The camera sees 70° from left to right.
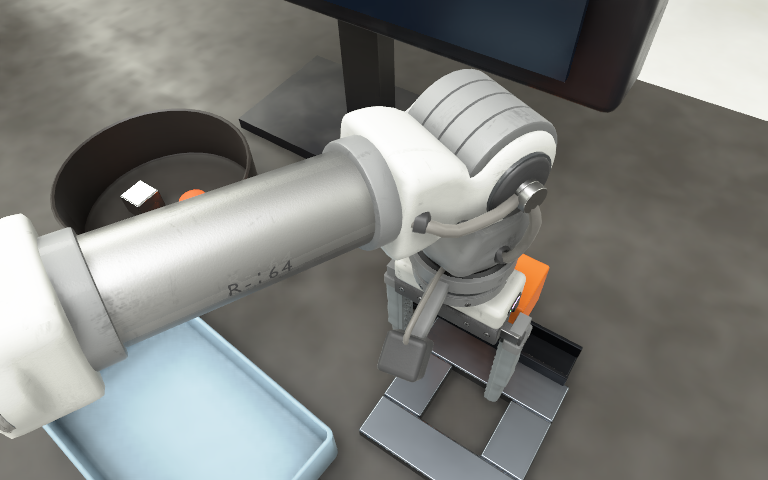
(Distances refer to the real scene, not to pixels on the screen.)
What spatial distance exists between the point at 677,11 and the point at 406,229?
2670mm

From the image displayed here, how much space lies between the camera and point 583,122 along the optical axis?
2.277ft

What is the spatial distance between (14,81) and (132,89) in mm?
179

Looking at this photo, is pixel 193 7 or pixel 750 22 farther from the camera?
pixel 750 22

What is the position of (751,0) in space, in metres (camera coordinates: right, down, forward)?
(1.611, -1.050, 2.419)

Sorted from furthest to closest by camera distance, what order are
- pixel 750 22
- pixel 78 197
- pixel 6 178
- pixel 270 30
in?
1. pixel 750 22
2. pixel 270 30
3. pixel 6 178
4. pixel 78 197

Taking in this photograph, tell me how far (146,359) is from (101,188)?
0.24 m

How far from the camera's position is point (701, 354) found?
49.7 cm

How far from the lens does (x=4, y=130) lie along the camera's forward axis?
72.0 cm

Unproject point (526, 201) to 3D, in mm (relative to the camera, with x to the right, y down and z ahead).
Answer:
(66, -18, 257)

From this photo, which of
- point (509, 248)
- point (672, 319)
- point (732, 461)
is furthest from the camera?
point (672, 319)

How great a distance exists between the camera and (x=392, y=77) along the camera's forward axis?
0.62 meters

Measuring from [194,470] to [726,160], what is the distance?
651mm

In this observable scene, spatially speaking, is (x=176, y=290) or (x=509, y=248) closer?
(x=176, y=290)

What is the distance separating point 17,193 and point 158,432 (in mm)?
372

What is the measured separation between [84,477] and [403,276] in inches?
12.40

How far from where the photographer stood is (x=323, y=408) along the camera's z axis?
47.8cm

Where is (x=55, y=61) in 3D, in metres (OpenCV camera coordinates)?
(-0.484, -0.263, 0.813)

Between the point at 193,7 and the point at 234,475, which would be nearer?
the point at 234,475

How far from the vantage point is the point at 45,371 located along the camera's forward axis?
175 millimetres

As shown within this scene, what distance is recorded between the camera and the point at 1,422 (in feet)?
0.56

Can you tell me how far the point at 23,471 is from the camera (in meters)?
0.45

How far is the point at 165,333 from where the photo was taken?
0.52m
